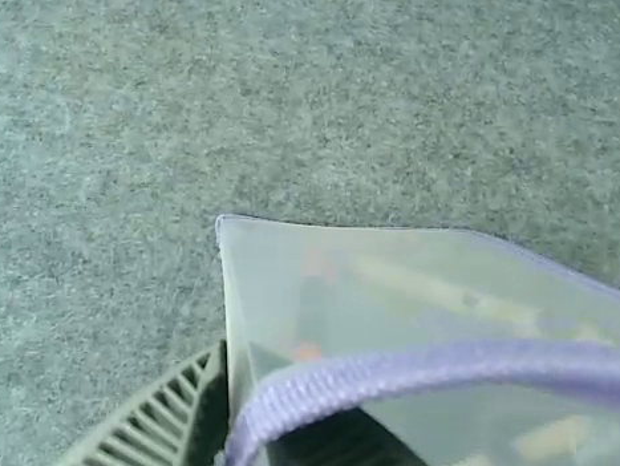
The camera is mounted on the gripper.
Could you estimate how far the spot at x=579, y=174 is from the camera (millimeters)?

323 mm

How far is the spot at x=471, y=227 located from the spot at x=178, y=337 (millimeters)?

155 mm

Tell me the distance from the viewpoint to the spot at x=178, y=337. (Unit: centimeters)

27.7 cm

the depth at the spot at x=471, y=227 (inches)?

12.1 in

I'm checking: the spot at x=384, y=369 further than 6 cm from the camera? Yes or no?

Yes

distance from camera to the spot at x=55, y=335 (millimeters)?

272 mm

